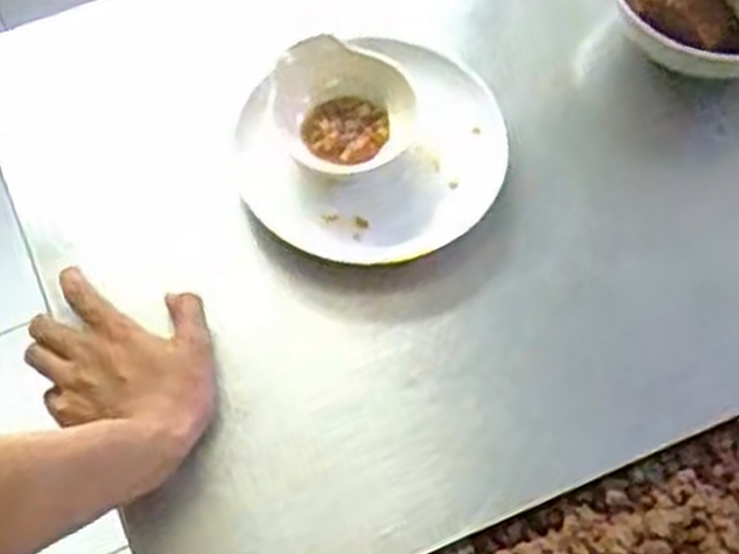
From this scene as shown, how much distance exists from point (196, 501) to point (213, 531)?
0.081 ft

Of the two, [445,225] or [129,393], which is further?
[445,225]

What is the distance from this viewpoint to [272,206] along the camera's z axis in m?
0.772

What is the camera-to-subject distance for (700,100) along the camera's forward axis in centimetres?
87.0

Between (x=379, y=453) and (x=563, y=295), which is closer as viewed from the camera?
(x=379, y=453)

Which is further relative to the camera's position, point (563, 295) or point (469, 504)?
point (563, 295)

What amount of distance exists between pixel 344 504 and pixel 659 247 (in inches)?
12.12

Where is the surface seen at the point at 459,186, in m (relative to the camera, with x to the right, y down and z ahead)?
(0.066, -0.067, 0.772)

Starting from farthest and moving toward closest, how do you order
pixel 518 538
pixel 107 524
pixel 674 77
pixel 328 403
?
pixel 107 524 → pixel 674 77 → pixel 328 403 → pixel 518 538

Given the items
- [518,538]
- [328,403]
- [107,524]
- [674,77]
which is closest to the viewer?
[518,538]

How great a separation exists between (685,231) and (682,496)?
22.6cm

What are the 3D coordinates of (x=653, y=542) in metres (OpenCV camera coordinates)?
(0.167, 0.157, 0.634)

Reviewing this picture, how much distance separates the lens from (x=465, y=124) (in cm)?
78.0

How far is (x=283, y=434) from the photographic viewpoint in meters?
0.700

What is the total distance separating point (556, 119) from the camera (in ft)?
2.889

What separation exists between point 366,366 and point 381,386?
0.061ft

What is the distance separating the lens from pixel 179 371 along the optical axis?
0.657m

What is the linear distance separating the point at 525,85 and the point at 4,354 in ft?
3.748

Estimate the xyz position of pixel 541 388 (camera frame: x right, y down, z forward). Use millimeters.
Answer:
(113, 73, 700)

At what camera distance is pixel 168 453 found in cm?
60.9

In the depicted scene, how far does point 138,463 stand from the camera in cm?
57.7

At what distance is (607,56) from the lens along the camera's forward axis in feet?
2.953

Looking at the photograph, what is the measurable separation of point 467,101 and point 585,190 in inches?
4.92
